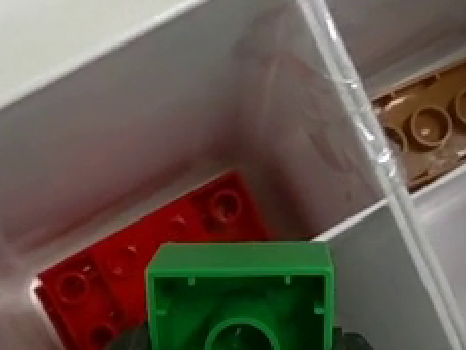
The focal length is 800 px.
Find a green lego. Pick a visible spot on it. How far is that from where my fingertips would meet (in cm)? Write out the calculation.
Where the fingertips would meet: pixel (245, 348), depth: about 14.9 cm
Green lego: pixel (240, 310), depth: about 14.2 cm
Ahead = object depth - fingertip depth = 14.2 - 14.9 = -0.7 cm
Right of the fingertips: about -0.1 cm
Down from the fingertips: about -0.8 cm
Distance = sqrt(ahead^2 + right^2 + down^2) = sqrt((-0.7)^2 + (-0.1)^2 + (-0.8)^2) = 1.1 cm
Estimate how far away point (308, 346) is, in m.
0.147
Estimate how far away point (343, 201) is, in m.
0.186
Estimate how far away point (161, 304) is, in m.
0.142
